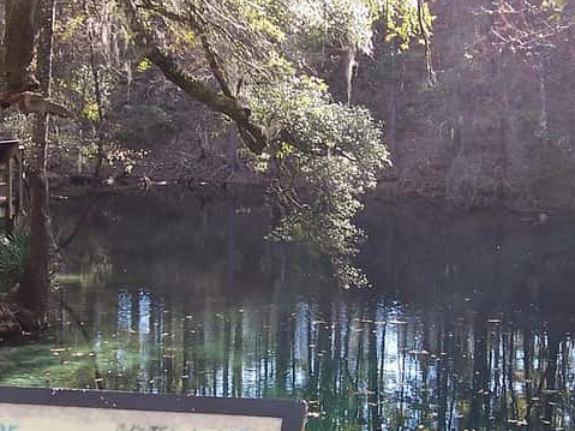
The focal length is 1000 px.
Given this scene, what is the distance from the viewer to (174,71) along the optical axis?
12.5 meters

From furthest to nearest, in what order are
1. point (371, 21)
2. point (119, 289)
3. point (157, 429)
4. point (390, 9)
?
point (119, 289)
point (371, 21)
point (390, 9)
point (157, 429)

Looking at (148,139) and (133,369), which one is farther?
(148,139)

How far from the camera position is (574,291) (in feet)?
62.8

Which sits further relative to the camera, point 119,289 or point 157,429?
point 119,289

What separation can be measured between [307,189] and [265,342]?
9.14 feet

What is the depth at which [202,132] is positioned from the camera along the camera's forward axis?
31.2m

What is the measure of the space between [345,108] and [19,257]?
5.34m

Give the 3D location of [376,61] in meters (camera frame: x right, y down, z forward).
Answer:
(3.06, -5.27, 34.33)

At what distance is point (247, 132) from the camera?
12645 millimetres

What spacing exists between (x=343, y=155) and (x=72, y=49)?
725cm

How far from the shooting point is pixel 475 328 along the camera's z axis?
53.5 feet

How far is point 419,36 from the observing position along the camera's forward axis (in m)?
10.1

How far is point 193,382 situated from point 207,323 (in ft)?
11.5

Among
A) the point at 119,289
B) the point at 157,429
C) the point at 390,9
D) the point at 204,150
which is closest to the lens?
the point at 157,429

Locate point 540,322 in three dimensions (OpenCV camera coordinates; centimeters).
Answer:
(431, 182, 1673)

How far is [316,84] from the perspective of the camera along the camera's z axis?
13157mm

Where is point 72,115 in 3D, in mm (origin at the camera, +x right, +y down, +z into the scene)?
(-2501, -1161, 11928)

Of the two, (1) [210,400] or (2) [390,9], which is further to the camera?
(2) [390,9]

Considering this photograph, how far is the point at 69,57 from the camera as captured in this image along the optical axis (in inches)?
755

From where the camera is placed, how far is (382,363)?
1409cm

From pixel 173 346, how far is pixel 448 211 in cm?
1677

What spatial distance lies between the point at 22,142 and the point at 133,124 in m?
12.7
